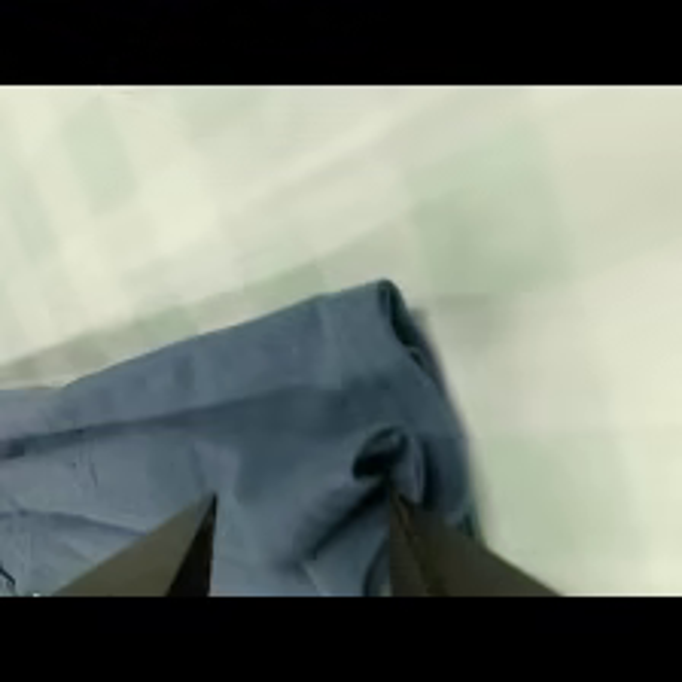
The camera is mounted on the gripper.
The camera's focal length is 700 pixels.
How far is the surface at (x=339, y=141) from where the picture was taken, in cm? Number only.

19.9

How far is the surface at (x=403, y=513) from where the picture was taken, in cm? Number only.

18.0

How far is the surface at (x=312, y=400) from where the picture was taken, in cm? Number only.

23.4

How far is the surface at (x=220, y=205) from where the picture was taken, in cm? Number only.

24.3

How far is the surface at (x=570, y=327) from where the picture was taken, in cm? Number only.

17.5

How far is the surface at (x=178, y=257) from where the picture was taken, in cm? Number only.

27.1

